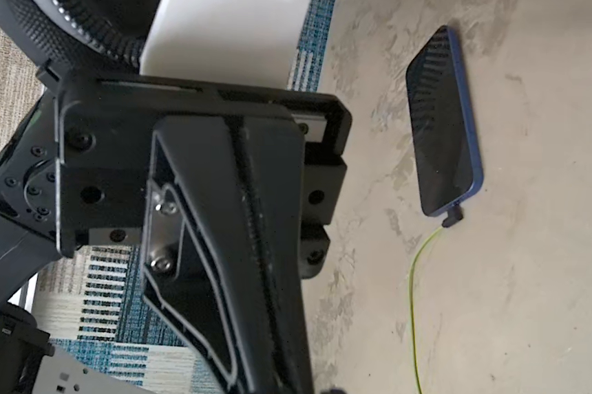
Before I go further, how long is the blue-edged phone at pixel 448,163?
[1] 5.0 cm
[2] 16.2 cm
[3] 9.0 cm
-> 2
